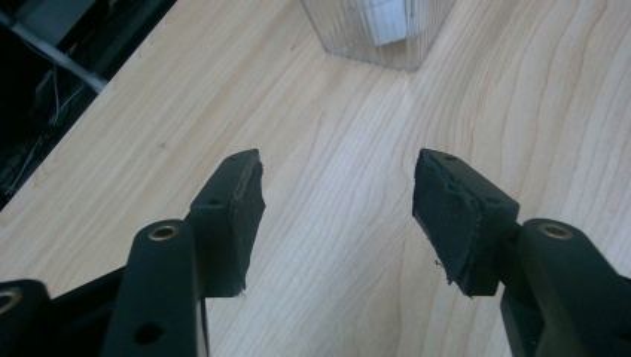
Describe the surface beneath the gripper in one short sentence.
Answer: It is a light, wood-grained tabletop.
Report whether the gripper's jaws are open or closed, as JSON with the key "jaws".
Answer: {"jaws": "open"}
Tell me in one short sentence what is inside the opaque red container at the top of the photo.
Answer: The container at the top is clear rather than opaque red, and something white is visible in it.
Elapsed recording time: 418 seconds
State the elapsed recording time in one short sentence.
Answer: The elapsed recording time is 418 seconds.
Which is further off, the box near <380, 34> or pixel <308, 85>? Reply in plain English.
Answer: Probably pixel <308, 85>.
